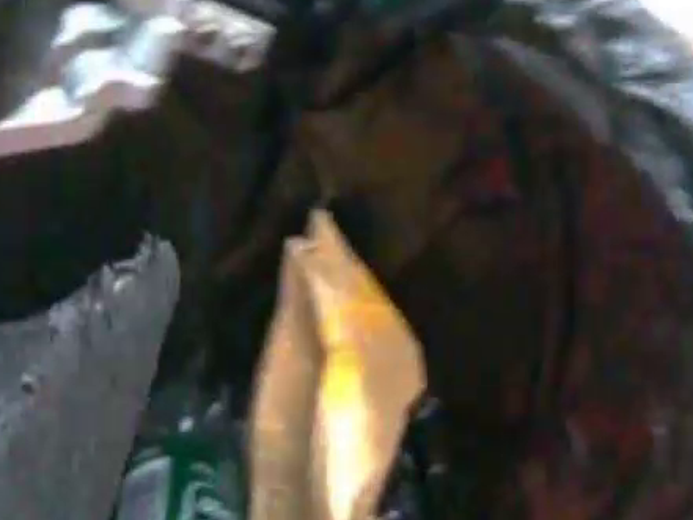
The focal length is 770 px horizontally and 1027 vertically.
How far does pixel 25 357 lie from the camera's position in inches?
3.60

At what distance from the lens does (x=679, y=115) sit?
192 millimetres

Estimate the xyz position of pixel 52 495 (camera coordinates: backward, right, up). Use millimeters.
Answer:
(-90, -33, -20)

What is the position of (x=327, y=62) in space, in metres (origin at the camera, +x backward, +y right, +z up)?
(-0.218, -0.004, 0.042)

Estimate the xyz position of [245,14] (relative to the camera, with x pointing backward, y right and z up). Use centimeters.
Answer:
(-19.4, -2.4, 4.6)

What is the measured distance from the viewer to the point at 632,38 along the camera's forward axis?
7.68 inches

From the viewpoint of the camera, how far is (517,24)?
0.201 metres

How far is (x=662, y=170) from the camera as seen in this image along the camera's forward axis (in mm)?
203

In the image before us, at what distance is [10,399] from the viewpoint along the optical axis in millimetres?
85

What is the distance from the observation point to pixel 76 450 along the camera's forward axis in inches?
3.72

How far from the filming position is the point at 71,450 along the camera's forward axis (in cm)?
9.3

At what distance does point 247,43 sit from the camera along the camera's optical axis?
19.6cm
